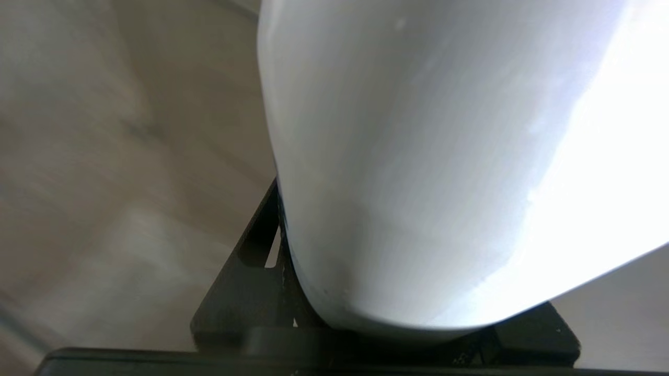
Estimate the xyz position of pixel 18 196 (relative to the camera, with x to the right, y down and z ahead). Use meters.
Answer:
(-0.355, 0.012, 0.369)

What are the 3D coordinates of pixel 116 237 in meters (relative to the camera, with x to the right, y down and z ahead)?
(-0.253, 0.059, 0.380)

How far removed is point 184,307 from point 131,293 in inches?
2.30

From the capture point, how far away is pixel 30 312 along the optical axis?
0.316 meters

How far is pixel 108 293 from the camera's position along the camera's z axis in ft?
1.136

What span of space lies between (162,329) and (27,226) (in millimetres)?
186

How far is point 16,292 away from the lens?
321 millimetres

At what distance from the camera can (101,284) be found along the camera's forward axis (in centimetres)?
34.9

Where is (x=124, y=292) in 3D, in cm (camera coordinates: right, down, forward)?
(-22.5, 11.2, 35.2)

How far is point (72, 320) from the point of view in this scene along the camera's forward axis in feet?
1.058

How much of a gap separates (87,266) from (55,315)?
0.171ft

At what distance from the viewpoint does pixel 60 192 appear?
15.12 inches

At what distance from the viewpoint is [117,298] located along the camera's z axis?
1.135 feet

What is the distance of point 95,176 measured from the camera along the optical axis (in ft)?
1.316

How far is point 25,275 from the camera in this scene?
33.1 cm

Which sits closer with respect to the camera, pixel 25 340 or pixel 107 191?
pixel 25 340

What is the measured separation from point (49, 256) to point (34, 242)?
0.90 inches

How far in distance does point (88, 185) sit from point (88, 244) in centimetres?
7.6

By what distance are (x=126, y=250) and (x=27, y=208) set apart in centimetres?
11.4
